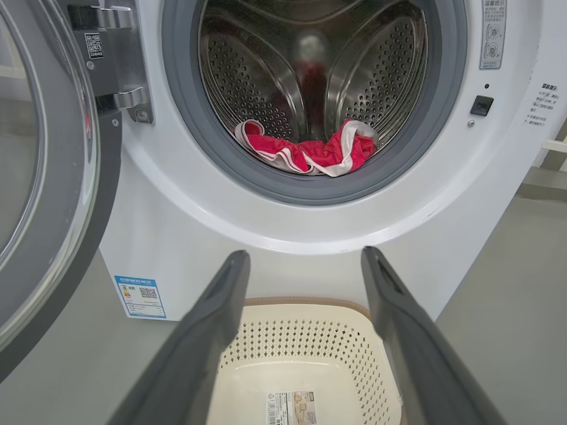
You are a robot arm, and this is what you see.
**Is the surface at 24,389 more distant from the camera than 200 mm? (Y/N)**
Y

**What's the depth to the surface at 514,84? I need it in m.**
0.282 m

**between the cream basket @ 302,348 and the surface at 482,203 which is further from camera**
the cream basket @ 302,348

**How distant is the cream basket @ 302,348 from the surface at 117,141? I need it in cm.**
41.8 cm

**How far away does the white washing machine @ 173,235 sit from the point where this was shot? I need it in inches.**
16.3 in

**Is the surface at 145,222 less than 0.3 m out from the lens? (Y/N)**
N

